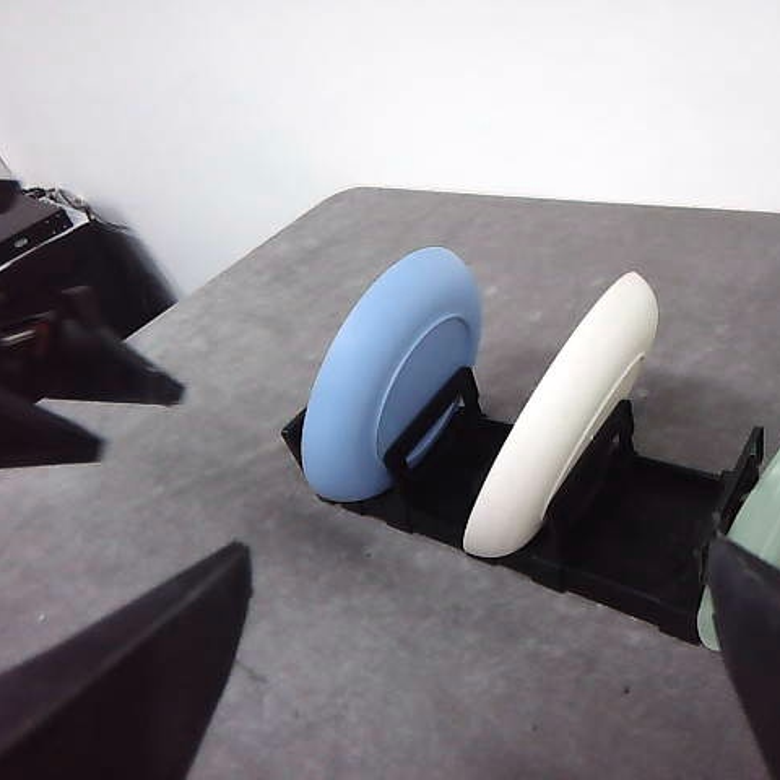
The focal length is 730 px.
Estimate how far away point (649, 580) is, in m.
0.460
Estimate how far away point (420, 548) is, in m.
0.537
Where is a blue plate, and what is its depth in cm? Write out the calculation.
Pixel: (408, 333)
Edge pixels: (311, 485), (462, 263)
Span in the image = √((462 - 311)² + (485 - 263)²) = 268 px
Real span ≈ 18.4 cm
Depth = focal length · real span / span in the image = 730 · 18.4 / 268 = 50.1 cm
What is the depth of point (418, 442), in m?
0.538
